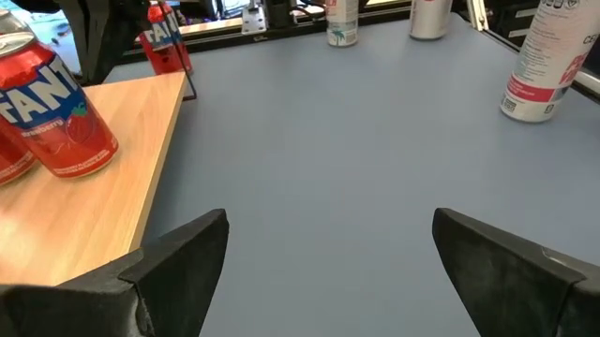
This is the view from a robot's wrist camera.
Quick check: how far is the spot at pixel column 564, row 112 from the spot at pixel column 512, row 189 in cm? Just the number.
18.2
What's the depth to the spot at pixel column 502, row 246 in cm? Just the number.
7.5
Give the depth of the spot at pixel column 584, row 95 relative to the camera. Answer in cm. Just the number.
42.3
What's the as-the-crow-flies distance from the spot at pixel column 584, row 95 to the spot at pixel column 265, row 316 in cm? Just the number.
51.5
